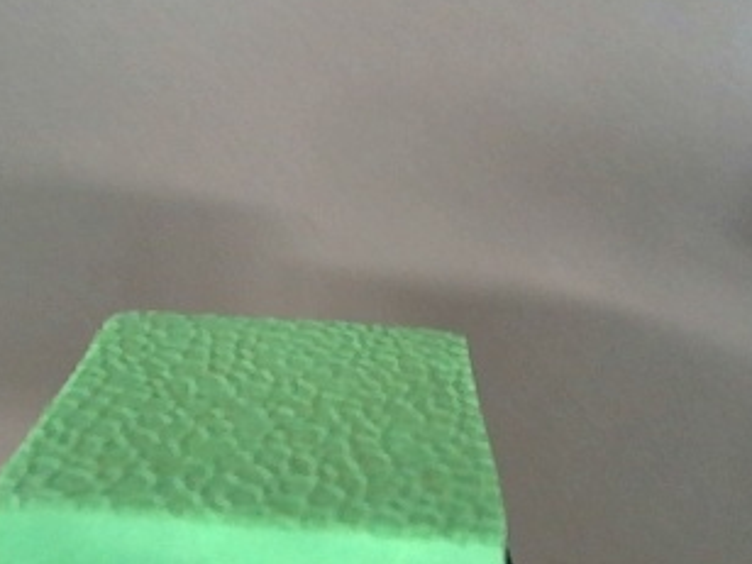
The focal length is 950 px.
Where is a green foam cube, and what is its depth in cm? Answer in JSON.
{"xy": [247, 489], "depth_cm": 10.8}
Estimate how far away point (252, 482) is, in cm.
11.0
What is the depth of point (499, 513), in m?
0.107
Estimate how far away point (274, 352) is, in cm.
14.5
